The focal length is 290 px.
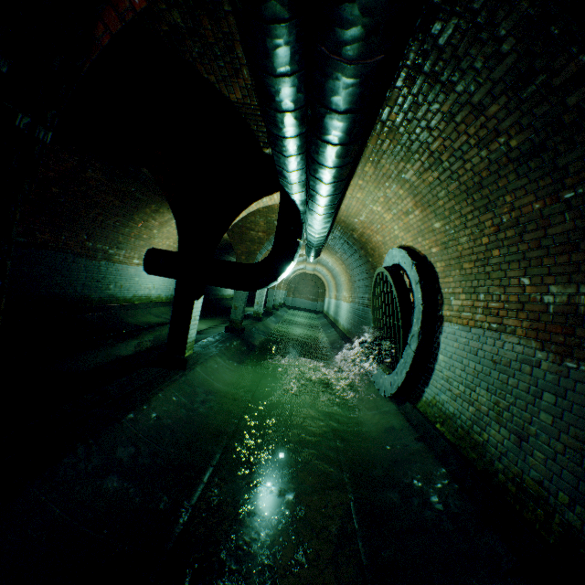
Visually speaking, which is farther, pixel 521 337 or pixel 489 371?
pixel 489 371

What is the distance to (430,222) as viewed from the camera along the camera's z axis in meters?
4.99

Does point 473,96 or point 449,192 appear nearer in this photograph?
point 473,96

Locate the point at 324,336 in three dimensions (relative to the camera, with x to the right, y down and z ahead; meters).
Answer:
(1.79, 2.51, 16.59)

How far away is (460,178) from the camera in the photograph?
3758 millimetres

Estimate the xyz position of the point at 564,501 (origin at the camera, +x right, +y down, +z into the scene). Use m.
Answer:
(2.24, 1.72, 2.41)

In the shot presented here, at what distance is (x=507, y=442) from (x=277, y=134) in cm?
430

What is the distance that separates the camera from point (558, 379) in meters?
2.63

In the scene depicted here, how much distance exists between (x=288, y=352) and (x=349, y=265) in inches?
201

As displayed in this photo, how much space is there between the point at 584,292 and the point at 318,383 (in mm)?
6512

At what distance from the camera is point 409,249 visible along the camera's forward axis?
621 centimetres

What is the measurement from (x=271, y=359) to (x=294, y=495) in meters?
6.48

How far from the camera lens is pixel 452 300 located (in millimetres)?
4680

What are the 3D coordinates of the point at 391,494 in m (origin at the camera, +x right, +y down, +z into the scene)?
(1.22, 2.49, 3.61)

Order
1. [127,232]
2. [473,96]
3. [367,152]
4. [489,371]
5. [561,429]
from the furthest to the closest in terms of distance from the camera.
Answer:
[127,232] > [367,152] > [489,371] > [473,96] > [561,429]

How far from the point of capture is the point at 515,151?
2.84 metres

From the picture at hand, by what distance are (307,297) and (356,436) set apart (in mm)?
30984

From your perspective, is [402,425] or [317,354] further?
[317,354]

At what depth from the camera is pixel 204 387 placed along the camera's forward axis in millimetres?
5719

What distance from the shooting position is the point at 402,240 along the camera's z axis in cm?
651

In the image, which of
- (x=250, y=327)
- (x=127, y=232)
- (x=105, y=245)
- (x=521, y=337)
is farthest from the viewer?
(x=250, y=327)

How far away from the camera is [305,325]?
2212 centimetres

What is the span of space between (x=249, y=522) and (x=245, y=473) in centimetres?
77
